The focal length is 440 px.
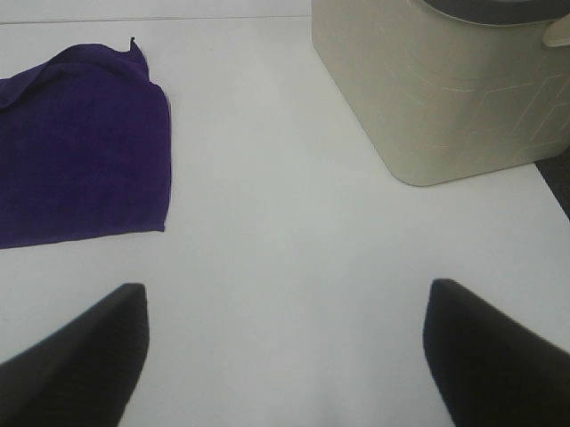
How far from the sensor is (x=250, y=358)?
344mm

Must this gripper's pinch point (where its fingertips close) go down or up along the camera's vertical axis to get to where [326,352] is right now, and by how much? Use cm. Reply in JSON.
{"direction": "down", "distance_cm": 8.9}

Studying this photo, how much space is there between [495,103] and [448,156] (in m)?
0.065

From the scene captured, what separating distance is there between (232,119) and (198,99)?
0.195ft

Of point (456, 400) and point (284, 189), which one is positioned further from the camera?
point (284, 189)

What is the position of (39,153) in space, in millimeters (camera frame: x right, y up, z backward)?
(-258, 47, -473)

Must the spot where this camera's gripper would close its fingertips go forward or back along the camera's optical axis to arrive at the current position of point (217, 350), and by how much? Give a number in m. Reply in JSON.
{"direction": "forward", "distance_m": 0.227}

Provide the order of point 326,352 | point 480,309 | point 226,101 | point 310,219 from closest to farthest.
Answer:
point 480,309, point 326,352, point 310,219, point 226,101

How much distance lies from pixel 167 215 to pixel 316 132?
0.645 feet

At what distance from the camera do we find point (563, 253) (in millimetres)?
419

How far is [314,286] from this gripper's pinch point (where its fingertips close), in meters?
0.271

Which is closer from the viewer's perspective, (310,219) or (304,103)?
(310,219)

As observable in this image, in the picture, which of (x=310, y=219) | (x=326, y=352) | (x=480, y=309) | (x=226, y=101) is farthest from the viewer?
(x=226, y=101)

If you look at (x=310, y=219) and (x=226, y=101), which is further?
(x=226, y=101)

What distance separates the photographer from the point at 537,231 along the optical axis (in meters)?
0.435

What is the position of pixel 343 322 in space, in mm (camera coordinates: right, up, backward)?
(48, -102, -366)

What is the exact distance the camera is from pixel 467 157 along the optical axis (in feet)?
1.445

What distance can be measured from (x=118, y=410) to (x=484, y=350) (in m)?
0.080

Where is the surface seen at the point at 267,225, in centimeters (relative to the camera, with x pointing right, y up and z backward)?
(-1.7, -2.6, -42.7)

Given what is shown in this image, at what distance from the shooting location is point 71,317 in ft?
1.194

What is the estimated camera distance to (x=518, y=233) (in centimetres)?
43.2

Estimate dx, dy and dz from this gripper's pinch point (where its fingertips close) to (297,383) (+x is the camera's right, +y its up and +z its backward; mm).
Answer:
(9, -107, -213)

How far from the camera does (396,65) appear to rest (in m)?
0.400

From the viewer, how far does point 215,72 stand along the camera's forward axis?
1.945ft

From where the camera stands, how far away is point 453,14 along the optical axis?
1.026 ft

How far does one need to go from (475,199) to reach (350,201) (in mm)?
128

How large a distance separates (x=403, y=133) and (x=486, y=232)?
0.124 meters
